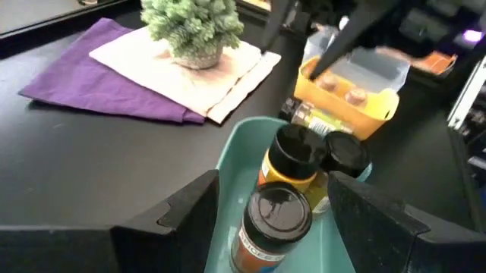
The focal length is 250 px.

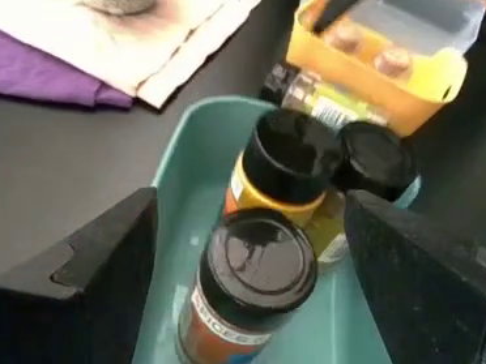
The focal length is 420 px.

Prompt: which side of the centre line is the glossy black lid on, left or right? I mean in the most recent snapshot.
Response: Right.

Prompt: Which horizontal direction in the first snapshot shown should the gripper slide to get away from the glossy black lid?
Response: Left.

